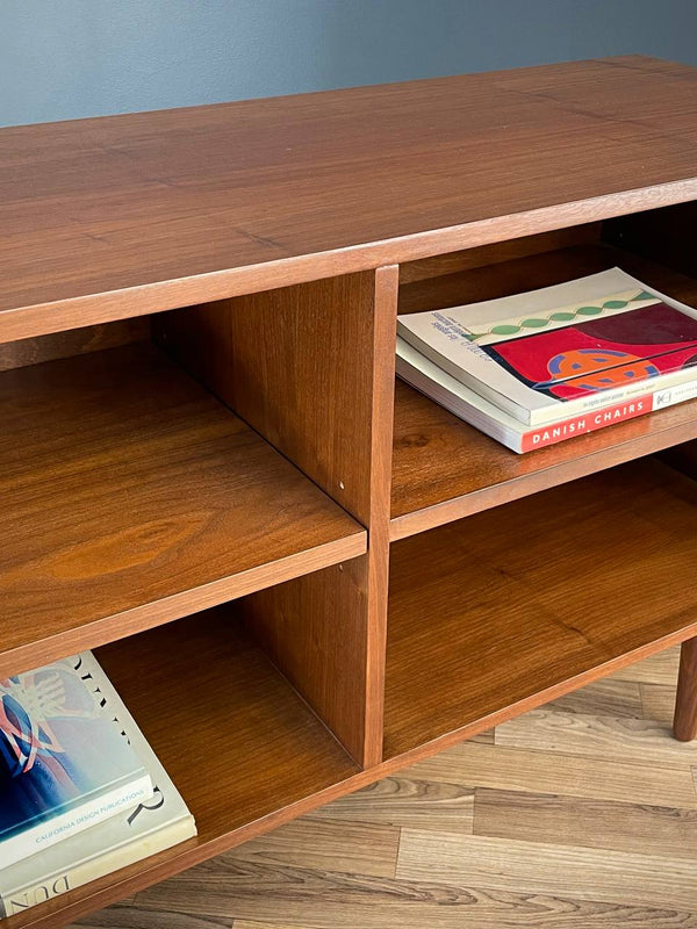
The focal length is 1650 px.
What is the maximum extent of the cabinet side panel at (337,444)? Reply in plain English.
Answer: It's 0.41 meters long.
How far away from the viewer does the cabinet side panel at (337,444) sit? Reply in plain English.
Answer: Roughly 1.36 meters.
